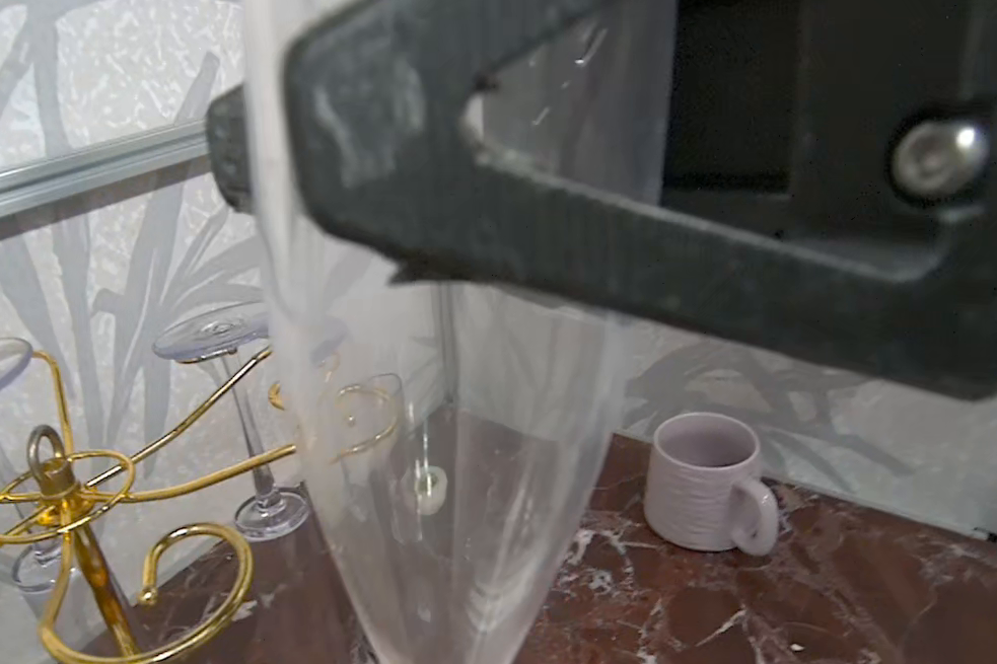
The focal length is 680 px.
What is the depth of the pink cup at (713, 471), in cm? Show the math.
Real span ≈ 12.4 cm
Edge pixels: (708, 551), (718, 414)
Apparent span = √((718 − 708)² + (551 − 414)²) = 137 px
Distance = focal length × real span / apparent span = 680 × 12.4 / 137 = 61.5 cm
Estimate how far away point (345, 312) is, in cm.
7.5
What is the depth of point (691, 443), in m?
0.665
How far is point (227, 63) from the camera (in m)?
0.696
